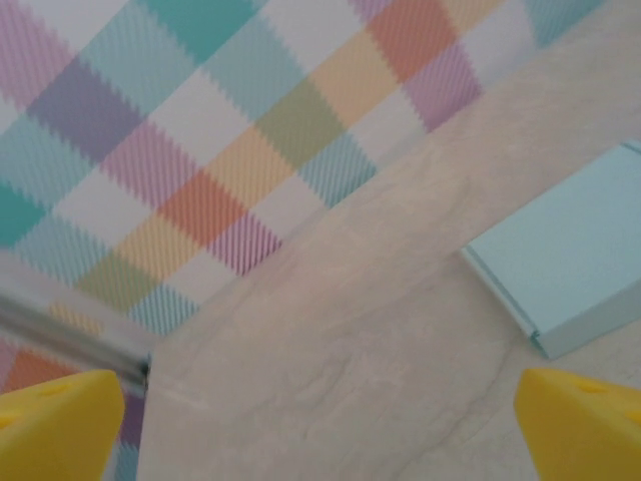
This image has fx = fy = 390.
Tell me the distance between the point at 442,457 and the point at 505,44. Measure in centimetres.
48.9 cm

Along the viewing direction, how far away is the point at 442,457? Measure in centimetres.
29.2 cm

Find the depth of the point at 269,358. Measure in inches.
18.4 in

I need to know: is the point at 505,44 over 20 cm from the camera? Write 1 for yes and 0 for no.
1

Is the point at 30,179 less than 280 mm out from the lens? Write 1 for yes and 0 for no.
0

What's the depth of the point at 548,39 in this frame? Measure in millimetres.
510 mm

